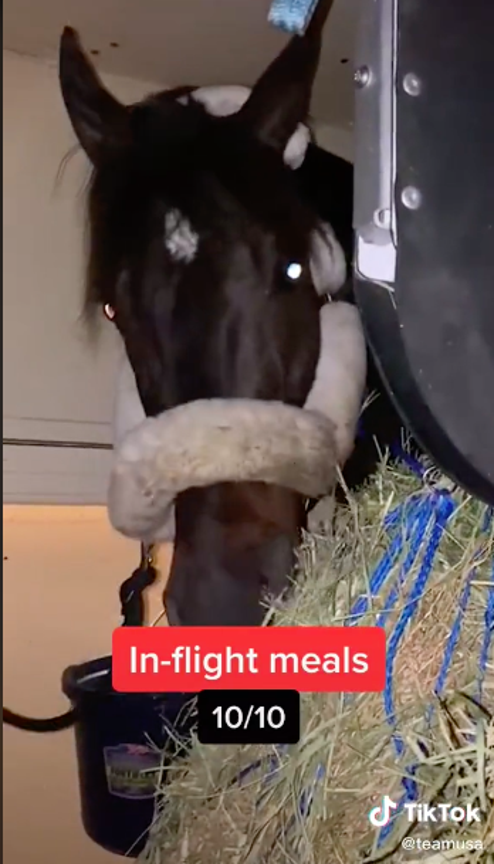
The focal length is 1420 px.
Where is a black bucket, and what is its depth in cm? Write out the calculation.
Position in the image: (121, 752)
Edges: (110, 657), (124, 854)
Size in the image = sqrt((124 - 110)**2 + (854 - 657)**2) = 197 px
Actual size ~ 26.0 cm
Depth = focal length * actual size / size in the image = 1420 * 26.0 / 197 = 187.4 cm
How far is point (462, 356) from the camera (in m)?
1.433
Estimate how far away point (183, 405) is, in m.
1.855
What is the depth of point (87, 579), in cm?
197.6
